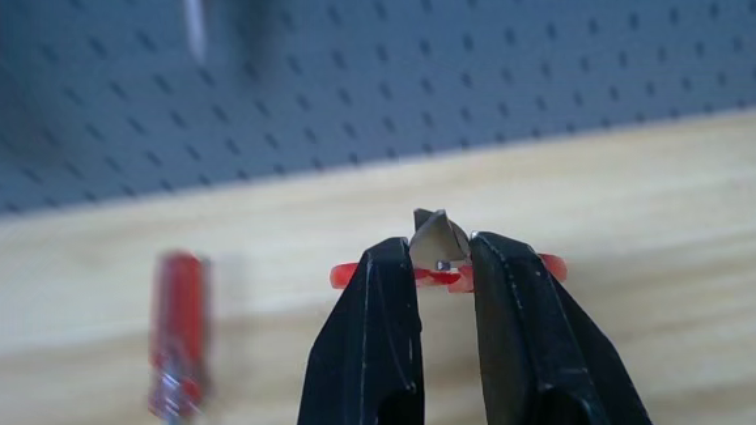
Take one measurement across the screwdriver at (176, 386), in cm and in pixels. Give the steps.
True size ≈ 2.3 cm
Endpoints: (152, 386), (203, 386)
Size in the image = 203 - 152 = 51 px
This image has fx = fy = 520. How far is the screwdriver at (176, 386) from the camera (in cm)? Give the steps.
Depth = focal length · true size / size in the image = 520 · 2.3 / 51 = 23.5 cm
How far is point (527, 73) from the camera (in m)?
0.303
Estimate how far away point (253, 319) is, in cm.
26.5
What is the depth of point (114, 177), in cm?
32.6
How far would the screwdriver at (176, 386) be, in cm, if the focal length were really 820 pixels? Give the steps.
Depth = focal length · true size / size in the image = 820 · 2.3 / 51 = 37.0 cm
